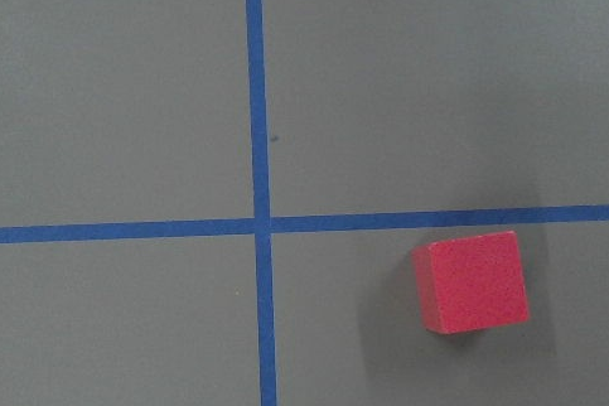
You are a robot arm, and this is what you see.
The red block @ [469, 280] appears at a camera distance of 32.2 cm.
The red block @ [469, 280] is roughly 6.0 cm across.
